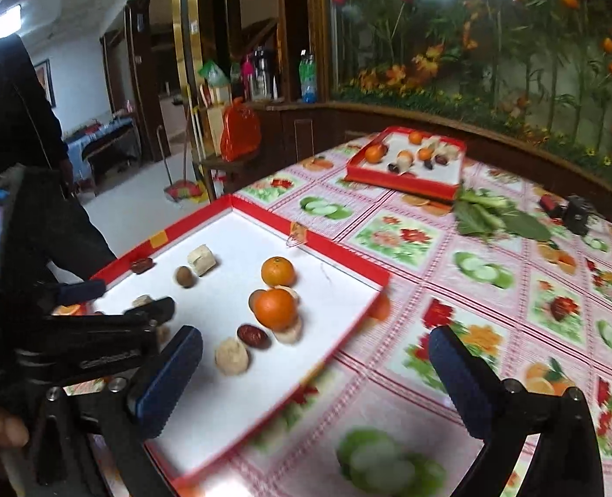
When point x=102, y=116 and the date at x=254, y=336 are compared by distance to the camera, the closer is the date at x=254, y=336.
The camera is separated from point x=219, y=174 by 180cm.
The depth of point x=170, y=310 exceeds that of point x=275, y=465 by 4cm.
